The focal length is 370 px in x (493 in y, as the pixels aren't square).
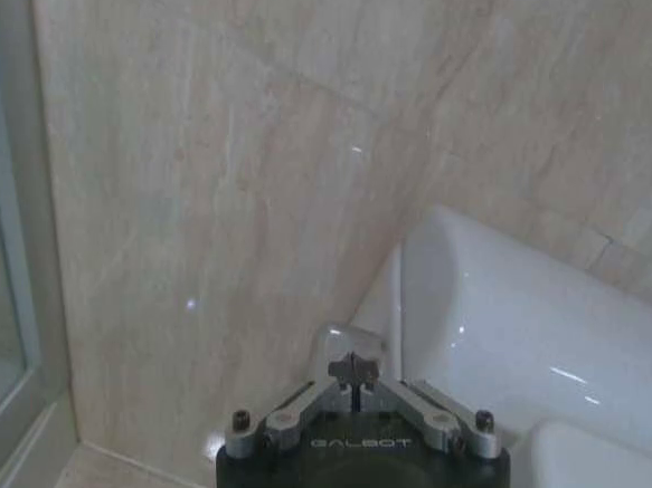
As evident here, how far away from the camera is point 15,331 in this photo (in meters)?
0.468

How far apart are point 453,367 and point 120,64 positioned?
1.176 ft

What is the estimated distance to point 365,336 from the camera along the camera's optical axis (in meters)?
0.286

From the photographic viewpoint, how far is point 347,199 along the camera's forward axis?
0.381 metres

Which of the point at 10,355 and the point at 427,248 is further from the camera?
the point at 10,355

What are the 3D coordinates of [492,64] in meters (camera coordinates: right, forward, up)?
(0.142, 0.308, 0.115)

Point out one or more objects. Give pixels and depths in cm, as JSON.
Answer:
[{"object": "tank", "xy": [535, 331], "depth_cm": 22.4}]

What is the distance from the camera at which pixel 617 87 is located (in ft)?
0.988

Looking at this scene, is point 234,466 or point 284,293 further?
point 284,293

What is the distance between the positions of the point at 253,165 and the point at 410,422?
0.971 feet

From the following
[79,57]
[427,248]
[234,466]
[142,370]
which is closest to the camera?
[234,466]

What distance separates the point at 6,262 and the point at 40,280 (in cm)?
3.8

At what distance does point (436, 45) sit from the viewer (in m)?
0.308

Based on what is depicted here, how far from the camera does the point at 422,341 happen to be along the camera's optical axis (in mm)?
239

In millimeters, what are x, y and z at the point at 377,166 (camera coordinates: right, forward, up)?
(51, 362, 57)

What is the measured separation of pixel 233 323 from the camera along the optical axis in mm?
480

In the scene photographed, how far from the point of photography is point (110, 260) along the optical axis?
18.29 inches

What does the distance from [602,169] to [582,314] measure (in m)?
0.144
